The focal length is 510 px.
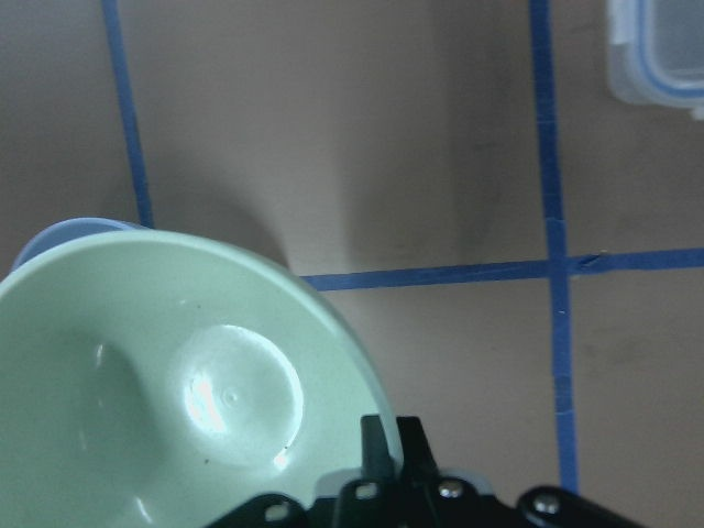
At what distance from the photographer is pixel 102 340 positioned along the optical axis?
17.6 centimetres

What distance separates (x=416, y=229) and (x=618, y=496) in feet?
0.628

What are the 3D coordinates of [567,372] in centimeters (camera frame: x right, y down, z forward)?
(11.9, 6.0, 28.5)

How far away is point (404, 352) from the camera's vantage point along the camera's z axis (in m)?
0.305

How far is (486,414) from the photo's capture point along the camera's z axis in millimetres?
301

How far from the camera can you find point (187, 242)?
0.482ft

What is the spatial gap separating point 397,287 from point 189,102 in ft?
0.543

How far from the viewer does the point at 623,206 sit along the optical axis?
26.4 centimetres

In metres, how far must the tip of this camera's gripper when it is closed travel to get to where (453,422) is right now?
0.158

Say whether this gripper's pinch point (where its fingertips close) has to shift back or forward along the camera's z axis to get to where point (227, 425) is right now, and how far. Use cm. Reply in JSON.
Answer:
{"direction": "forward", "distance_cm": 3.3}

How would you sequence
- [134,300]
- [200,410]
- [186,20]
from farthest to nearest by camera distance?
[186,20], [200,410], [134,300]

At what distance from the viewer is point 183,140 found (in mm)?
311

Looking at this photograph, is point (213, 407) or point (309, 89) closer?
point (213, 407)

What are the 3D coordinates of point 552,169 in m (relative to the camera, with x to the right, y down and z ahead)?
(0.104, -0.049, 0.268)

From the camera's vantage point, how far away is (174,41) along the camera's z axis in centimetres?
30.0

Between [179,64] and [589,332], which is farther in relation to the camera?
[179,64]

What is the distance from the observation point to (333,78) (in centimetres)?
28.4

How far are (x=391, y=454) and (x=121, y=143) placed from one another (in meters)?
0.274

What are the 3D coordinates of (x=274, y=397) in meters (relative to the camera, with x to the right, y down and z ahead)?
(-0.030, 0.050, 0.192)

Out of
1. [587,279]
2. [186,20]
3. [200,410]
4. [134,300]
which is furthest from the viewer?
[186,20]

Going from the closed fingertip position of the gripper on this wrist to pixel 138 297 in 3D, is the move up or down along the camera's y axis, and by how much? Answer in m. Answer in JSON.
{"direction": "up", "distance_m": 0.047}

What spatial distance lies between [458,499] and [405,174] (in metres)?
0.203

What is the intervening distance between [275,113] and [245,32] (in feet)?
0.157

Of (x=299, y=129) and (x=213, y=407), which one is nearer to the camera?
(x=213, y=407)

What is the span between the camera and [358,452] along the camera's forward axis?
166 millimetres

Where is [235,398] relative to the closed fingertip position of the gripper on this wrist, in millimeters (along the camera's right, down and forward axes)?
(-56, -7, 32)

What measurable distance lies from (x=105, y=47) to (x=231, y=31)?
0.084 meters
